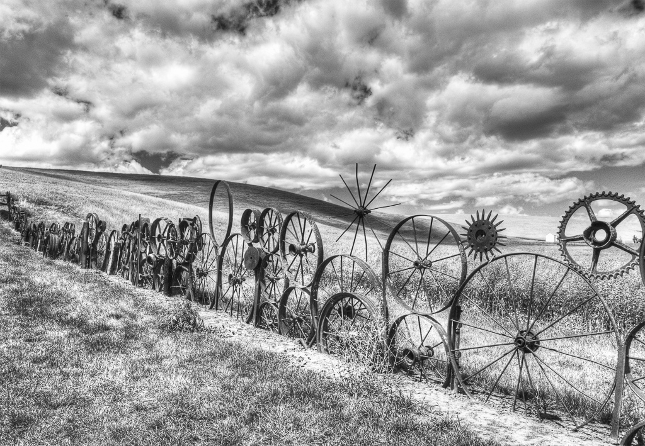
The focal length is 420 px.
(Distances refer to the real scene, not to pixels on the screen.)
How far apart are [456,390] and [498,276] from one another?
10129 mm

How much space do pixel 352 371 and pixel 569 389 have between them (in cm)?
402

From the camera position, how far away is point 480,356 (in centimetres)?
848

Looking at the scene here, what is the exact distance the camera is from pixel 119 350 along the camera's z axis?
6.13 metres

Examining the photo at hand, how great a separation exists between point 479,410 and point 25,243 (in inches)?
760

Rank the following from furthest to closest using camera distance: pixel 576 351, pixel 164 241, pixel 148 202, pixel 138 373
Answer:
pixel 148 202 → pixel 164 241 → pixel 576 351 → pixel 138 373

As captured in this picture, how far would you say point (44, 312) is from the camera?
7.75 m

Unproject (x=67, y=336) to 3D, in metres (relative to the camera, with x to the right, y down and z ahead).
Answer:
(-3.99, 1.79, 6.59)

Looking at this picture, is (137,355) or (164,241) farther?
(164,241)

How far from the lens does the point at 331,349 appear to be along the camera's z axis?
6258 millimetres

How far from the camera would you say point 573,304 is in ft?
39.4

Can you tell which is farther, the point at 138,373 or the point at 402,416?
the point at 138,373

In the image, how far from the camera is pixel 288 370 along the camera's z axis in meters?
5.40

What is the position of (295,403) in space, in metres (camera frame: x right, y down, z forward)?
(-0.28, 1.91, 4.43)

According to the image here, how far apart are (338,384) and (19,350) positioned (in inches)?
179

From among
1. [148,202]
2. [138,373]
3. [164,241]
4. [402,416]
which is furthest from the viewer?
[148,202]

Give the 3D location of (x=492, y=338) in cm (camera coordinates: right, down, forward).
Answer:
(436, 296, 1080)

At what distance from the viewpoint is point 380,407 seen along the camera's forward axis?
4.30m

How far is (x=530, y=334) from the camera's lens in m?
4.77

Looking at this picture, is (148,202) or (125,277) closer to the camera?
(125,277)

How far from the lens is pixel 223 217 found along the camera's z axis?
103 ft

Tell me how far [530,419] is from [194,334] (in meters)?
5.02

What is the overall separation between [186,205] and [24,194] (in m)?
13.9
